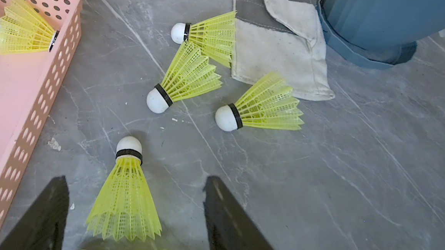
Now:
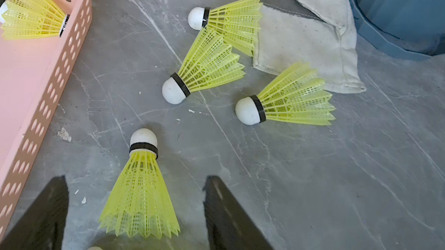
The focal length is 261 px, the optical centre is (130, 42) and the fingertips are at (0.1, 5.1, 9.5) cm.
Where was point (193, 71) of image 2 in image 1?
[175, 82]
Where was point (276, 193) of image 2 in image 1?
[254, 195]
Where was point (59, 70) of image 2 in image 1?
[49, 82]
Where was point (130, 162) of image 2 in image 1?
[116, 168]
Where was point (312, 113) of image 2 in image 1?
[283, 118]
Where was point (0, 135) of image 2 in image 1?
out of view
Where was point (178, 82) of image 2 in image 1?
[161, 92]
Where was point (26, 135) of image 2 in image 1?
[17, 142]
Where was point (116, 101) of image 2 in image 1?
[103, 112]
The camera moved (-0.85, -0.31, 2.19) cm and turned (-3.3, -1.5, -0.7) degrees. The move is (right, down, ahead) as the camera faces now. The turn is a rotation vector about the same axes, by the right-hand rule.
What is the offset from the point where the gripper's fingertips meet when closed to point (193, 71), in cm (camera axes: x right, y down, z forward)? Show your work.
In image 1: (175, 82)
Lens distortion: small
Without the rotation = (175, 82) rotated by (3.3, 1.5, 0.7) degrees = (181, 67)
Disparity in x = 181 - 193 = -12 px
Pixels from centre = 181 - 130 = 51 px
Depth = (focal length × move right - pixels from centre × move ahead) / disparity = (261 × (-0.85) - 51 × 2.19) / (-12) = (-221.85 - 111.69) / (-12) = -333.54 / (-12) = 27.8 cm
Right of the camera ≈ 6.7 cm
Down from the camera ≈ 2.9 cm
Offset = (right, down, depth) - fingertips = (6.7, 2.9, 27.8) - (0.1, 5.1, 9.5) = (6.6, -2.2, 18.3) cm
Between the fingers? no
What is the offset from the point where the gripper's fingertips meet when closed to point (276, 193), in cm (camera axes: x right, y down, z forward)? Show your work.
In image 1: (254, 195)
Lens distortion: small
Without the rotation = (254, 195) rotated by (3.3, 1.5, 0.7) degrees = (257, 179)
Disparity in x = 257 - 276 = -19 px
Pixels from centre = 257 - 130 = 127 px
Depth = (focal length × move right - pixels from centre × move ahead) / disparity = (261 × (-0.85) - 127 × 2.19) / (-19) = (-221.85 - 278.13) / (-19) = -499.98 / (-19) = 26.3 cm
Right of the camera ≈ 14.6 cm
Down from the camera ≈ 14.2 cm
Offset = (right, down, depth) - fingertips = (14.6, 14.2, 26.3) - (0.1, 5.1, 9.5) = (14.5, 9.1, 16.8) cm
Between the fingers? no
